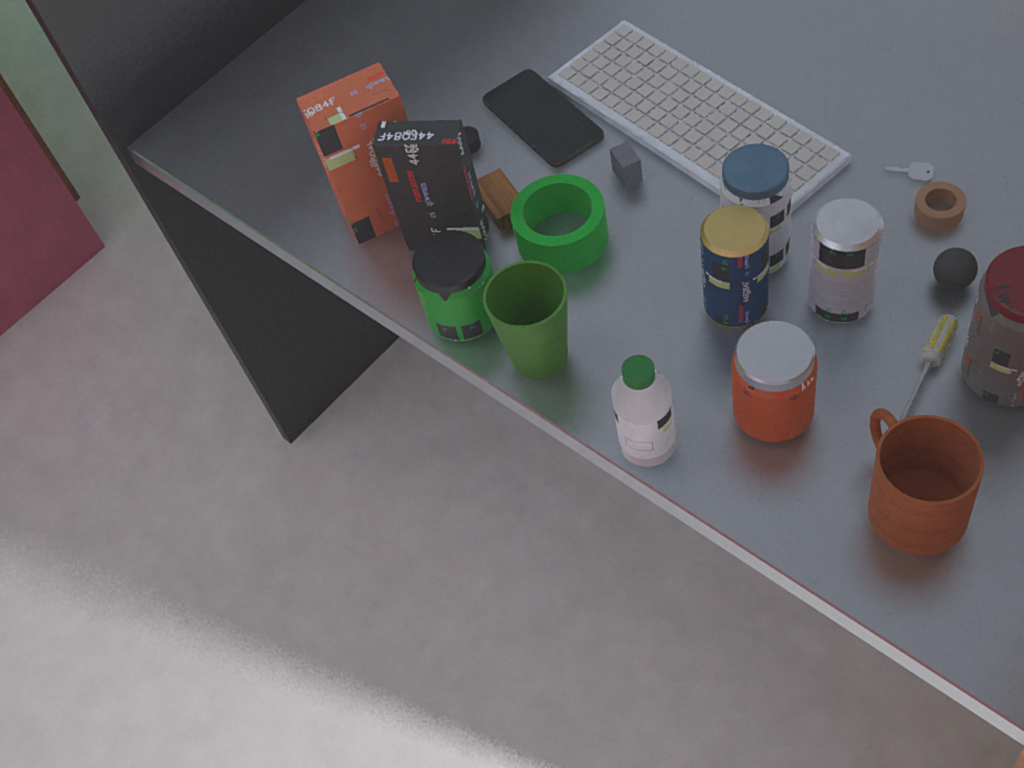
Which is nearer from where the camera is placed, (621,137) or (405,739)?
(621,137)

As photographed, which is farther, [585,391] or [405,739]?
[405,739]

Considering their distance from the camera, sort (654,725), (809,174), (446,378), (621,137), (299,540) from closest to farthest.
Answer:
(809,174) < (621,137) < (654,725) < (299,540) < (446,378)

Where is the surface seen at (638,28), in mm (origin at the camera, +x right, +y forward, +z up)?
(156, 1557, 438)

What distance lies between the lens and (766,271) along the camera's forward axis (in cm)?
124.8

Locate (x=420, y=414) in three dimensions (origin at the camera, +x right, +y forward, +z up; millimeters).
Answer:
(-158, 2178, -53)

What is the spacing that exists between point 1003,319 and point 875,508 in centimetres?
19.9

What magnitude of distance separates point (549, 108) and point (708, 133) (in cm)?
19.8

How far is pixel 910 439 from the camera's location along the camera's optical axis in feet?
3.707

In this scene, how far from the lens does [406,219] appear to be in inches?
54.50

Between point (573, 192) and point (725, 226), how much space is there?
0.229 m

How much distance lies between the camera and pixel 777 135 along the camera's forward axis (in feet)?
4.648

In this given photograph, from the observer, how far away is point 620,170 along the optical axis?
1.417 metres

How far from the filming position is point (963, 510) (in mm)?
1076

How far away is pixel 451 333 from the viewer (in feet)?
4.367

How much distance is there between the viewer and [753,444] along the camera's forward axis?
4.008 ft

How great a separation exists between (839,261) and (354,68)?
2.367 feet
